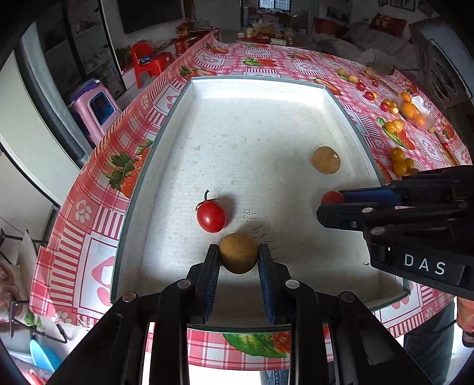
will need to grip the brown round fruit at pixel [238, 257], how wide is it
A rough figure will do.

24 millimeters.

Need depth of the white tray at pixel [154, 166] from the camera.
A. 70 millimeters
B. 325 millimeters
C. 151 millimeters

C

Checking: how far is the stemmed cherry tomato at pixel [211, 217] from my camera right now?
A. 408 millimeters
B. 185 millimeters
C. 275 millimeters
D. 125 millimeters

D

